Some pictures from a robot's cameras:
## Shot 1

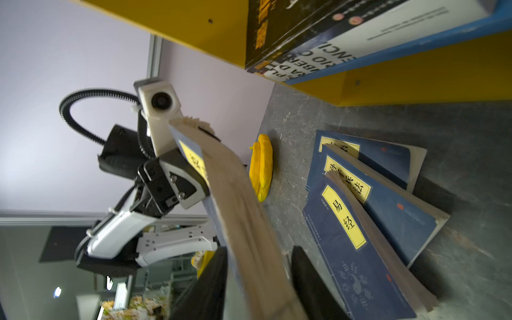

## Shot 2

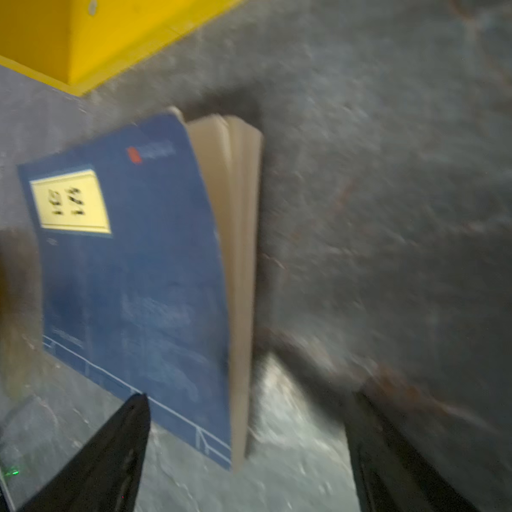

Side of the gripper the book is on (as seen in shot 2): left
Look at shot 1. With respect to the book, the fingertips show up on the left side of the frame.
